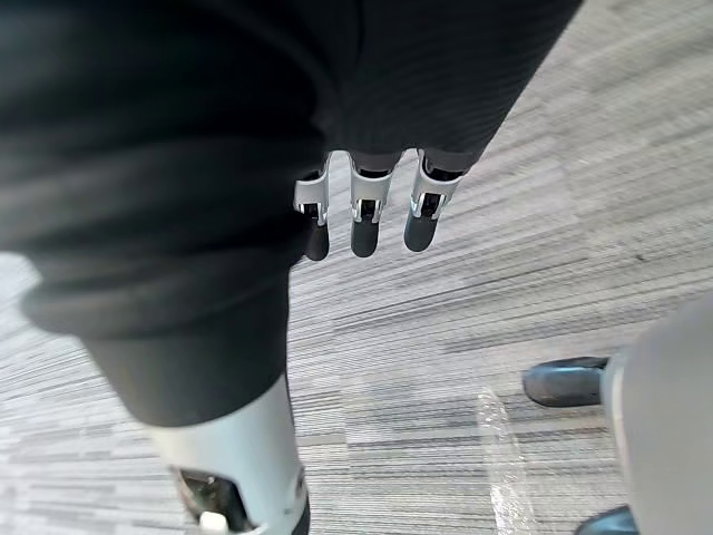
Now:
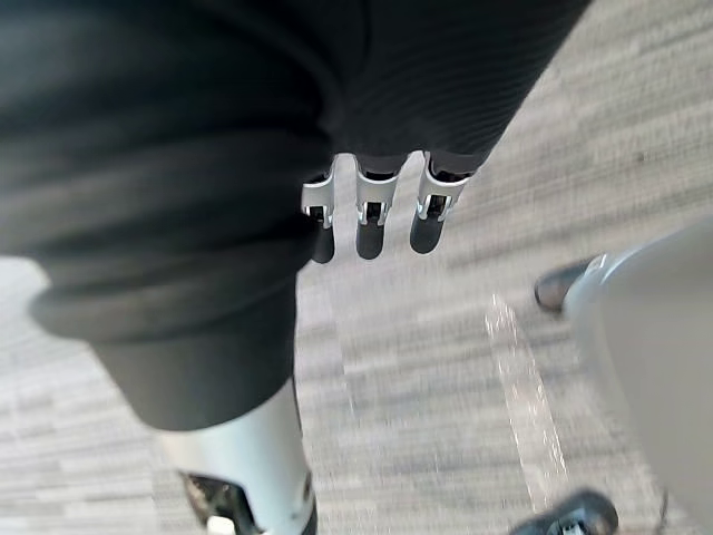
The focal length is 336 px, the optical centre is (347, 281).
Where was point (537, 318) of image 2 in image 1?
[525, 411]
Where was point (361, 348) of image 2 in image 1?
[362, 420]
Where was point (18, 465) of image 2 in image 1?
[82, 482]
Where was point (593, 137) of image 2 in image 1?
[588, 234]
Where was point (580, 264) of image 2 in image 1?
[570, 362]
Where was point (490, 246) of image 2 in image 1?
[483, 335]
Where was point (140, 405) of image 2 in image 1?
on the gripper
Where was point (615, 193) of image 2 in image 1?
[610, 293]
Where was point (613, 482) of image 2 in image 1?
out of view
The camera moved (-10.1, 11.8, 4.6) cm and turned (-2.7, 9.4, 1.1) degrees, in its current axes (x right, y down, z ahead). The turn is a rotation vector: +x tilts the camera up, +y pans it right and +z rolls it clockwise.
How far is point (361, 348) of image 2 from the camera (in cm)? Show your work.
Match in image 1: (362, 420)
Lens distortion: small
Corrected for the turn = (362, 420) rotated by (2.7, -9.4, -1.1) degrees = (309, 403)
Disparity in y = 403 − 348 = 55 px
Pixels from centre = 403 − 281 = 122 px
Depth = (focal length × move down − pixels from centre × move ahead) ÷ disparity = (336 × 11.8 − 122 × 4.6) ÷ 55 = (3964.8 − 561.2) ÷ 55 = 3403.6 ÷ 55 = 61.9 cm
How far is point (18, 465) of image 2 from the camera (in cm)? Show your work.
Match in image 1: (82, 482)
Lens distortion: too large to triangulate
Depth ≈ 95.4 cm
